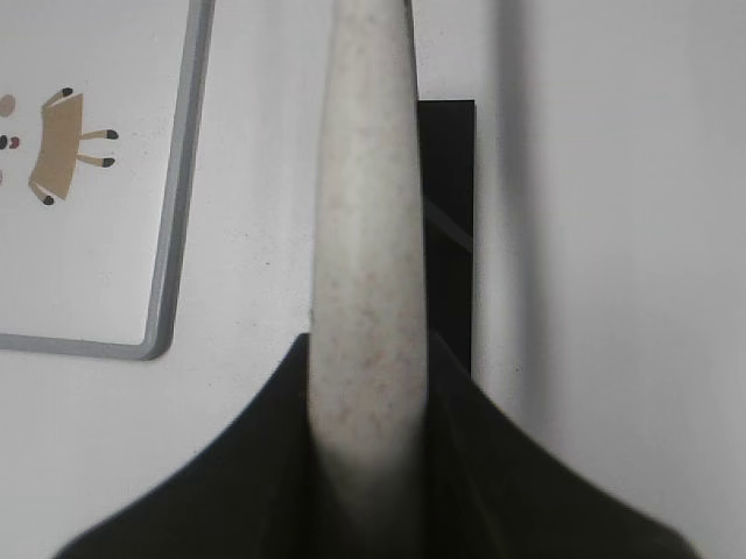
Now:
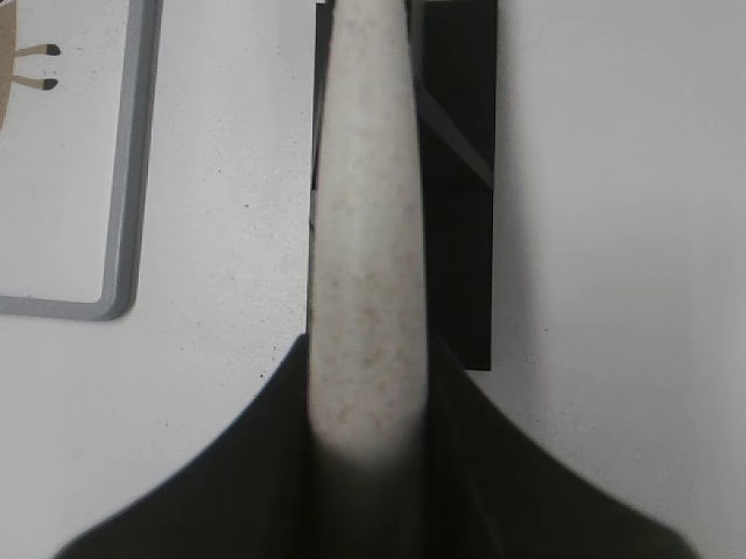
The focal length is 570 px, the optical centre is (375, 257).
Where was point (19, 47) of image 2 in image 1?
[84, 131]
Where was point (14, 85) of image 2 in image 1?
[78, 162]
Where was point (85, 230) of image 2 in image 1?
[132, 283]
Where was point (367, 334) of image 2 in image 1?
moved
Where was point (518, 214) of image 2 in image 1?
[494, 273]
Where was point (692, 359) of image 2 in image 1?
[642, 397]
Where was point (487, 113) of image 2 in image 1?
[468, 190]
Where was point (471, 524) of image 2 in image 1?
on the gripper
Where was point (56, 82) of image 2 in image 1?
[113, 160]
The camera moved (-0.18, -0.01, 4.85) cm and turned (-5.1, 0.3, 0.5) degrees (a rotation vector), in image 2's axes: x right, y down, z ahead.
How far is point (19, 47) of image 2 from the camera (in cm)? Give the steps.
Same point in image 1: (84, 131)
Lens distortion: small
Corrected for the turn = (84, 131) rotated by (5.1, -0.3, -0.5) degrees = (72, 79)
Shift in x = 72 - 19 = 53 px
Pixels from centre = 72 - 375 = -303 px
Depth = (focal length * move right - pixels from centre * move ahead) / shift = (570 * (-0.18) - (-303) * 4.85) / 53 = (-102.6 - (-1469.55)) / 53 = 1366.95 / 53 = 25.8 cm
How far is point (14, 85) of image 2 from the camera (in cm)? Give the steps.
Same point in image 1: (78, 162)
Lens distortion: small
Corrected for the turn = (78, 162) rotated by (5.1, -0.3, -0.5) degrees = (67, 111)
Shift in x = 67 - 14 = 53 px
Pixels from centre = 67 - 375 = -308 px
Depth = (focal length * move right - pixels from centre * move ahead) / shift = (570 * (-0.18) - (-308) * 4.85) / 53 = (-102.6 - (-1493.8)) / 53 = 1391.2 / 53 = 26.2 cm
